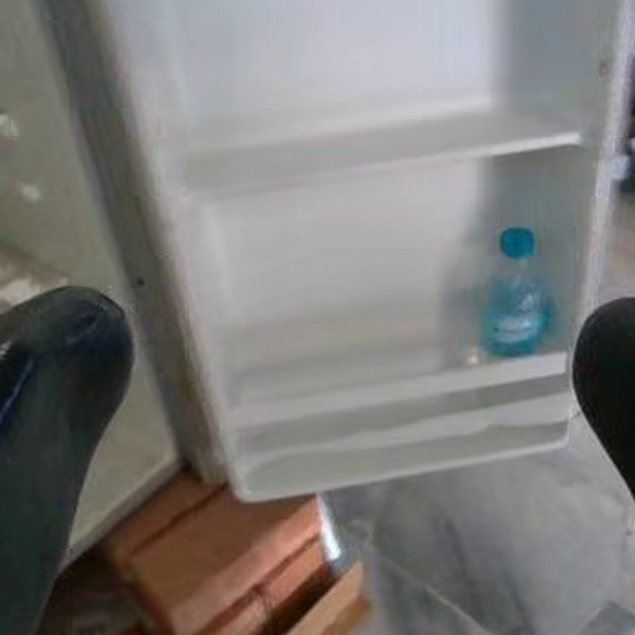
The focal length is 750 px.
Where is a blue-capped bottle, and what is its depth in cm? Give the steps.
Position in the image: (518, 303)
Opposite edges: (516, 228), (516, 355)
Size in pixels = 355 - 228 = 127 px
Real size ≈ 12.2 cm
Distance from the camera = focal length × real size / size in pixels = 750 × 12.2 / 127 = 72.0 cm
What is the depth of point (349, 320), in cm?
74.1
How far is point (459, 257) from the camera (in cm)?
70.4
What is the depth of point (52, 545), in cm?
8.1
